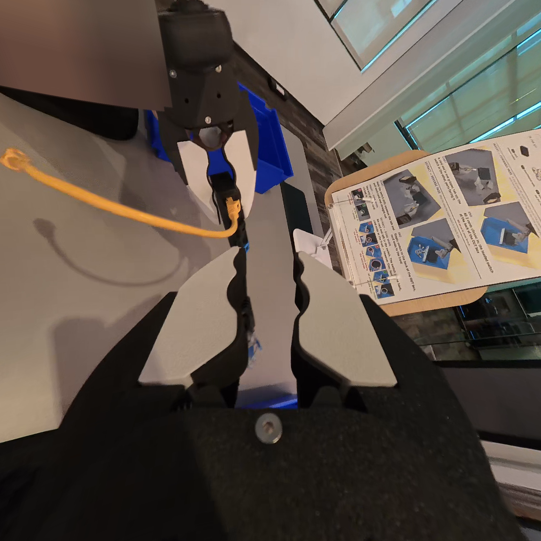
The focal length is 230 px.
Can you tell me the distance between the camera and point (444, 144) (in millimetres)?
4206

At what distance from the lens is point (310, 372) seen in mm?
69

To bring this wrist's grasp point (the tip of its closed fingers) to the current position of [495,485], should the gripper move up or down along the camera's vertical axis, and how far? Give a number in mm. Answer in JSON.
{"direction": "down", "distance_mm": 53}

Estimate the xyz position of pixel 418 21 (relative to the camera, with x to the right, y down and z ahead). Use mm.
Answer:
(1563, -2636, 2401)

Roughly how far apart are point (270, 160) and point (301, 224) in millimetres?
198

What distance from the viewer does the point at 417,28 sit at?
8.047 feet

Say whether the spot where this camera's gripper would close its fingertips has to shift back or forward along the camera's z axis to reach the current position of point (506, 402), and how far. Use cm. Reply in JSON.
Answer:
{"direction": "forward", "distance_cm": 51.4}

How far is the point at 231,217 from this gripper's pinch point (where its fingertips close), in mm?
101

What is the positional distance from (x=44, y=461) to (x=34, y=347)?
4.35 inches

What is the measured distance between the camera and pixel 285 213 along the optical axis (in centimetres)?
65.4

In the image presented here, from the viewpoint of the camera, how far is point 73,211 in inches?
12.15

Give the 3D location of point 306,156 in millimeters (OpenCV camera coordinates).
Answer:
(435, -1362, 2705)

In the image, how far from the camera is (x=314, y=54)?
252.9 centimetres

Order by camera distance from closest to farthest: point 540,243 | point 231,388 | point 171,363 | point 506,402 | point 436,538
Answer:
point 436,538 → point 171,363 → point 231,388 → point 540,243 → point 506,402

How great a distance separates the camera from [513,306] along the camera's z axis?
4.662 m

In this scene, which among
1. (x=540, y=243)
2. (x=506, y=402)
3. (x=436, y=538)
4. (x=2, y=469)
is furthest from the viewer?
(x=506, y=402)

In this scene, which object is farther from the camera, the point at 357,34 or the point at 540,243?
the point at 357,34

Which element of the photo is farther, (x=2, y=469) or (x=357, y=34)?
(x=357, y=34)

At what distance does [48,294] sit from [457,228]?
643 mm

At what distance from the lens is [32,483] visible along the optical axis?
0.668 ft

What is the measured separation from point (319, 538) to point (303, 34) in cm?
341.0

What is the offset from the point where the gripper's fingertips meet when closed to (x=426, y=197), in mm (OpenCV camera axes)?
(318, -138, 320)

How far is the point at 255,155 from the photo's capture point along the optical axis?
0.248m

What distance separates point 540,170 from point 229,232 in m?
0.604

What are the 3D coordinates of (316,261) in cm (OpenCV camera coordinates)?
(2.3, -0.5, 11.4)

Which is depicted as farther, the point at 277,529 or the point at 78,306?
the point at 78,306

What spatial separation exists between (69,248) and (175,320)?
0.315 meters
